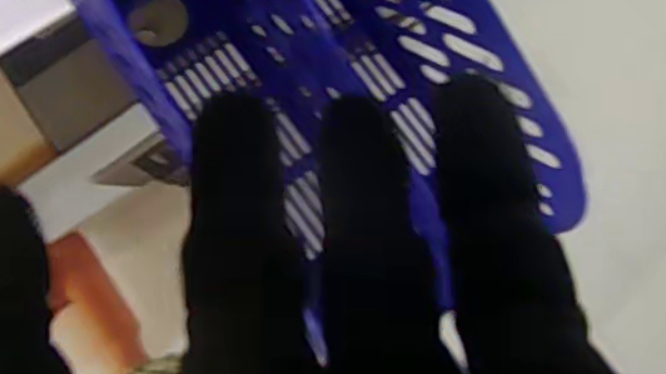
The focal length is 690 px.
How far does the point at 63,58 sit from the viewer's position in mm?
599

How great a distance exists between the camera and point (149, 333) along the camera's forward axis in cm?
55.7

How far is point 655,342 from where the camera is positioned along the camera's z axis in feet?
1.853

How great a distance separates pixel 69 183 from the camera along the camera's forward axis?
580 mm

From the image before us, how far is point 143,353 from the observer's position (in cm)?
54.9
